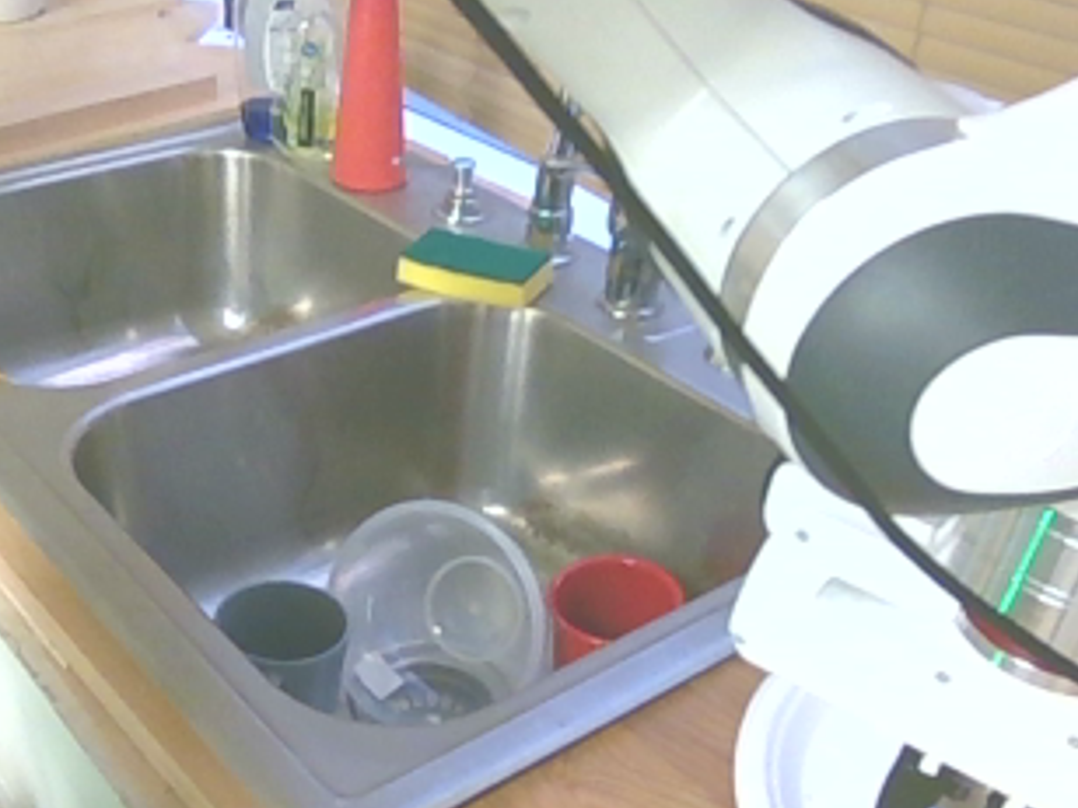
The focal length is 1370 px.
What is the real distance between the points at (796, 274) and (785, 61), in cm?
9.1
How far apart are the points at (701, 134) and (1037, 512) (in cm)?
14.6
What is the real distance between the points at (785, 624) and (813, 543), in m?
0.037
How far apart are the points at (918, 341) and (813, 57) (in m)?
0.117
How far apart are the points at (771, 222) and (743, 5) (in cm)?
8.0
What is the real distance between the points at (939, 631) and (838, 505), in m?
0.054
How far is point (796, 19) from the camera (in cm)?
39.7
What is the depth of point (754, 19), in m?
0.394
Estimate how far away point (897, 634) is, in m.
0.470
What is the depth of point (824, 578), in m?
0.482
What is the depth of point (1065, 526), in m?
0.388
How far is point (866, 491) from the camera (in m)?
0.348
